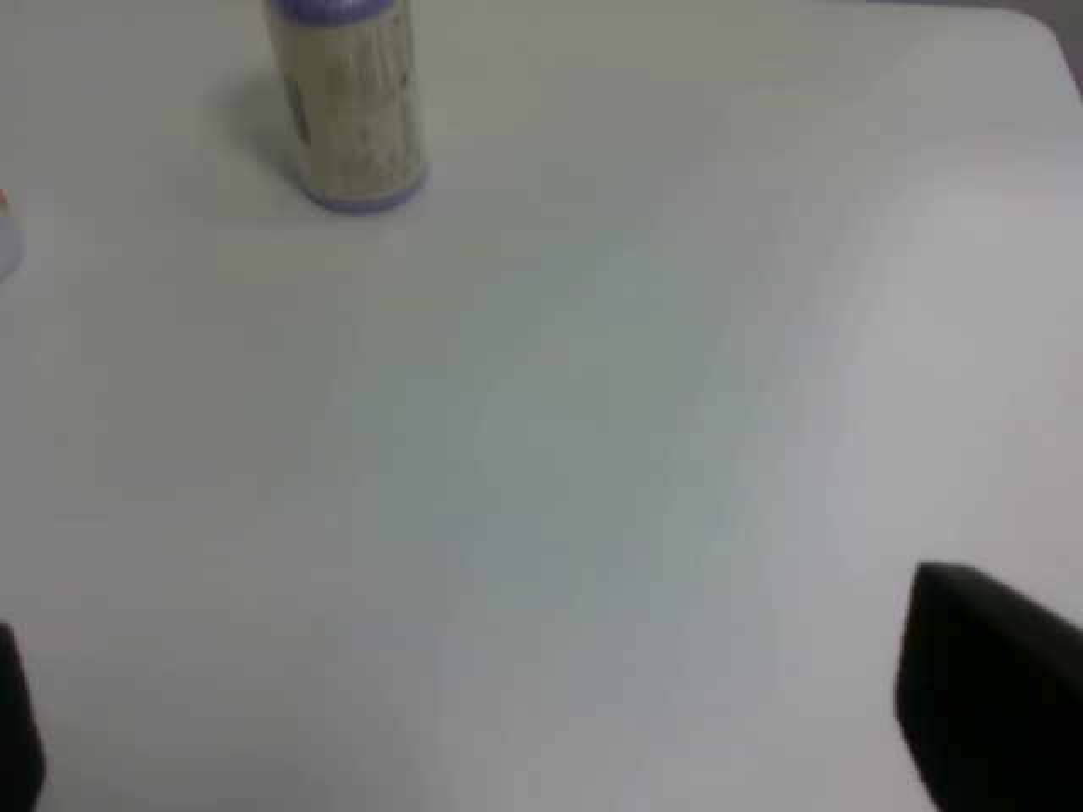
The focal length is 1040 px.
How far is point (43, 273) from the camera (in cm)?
48.7
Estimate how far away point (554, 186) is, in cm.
52.8
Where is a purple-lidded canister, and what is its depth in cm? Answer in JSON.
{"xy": [347, 102], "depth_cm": 46.9}
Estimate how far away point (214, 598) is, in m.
0.39
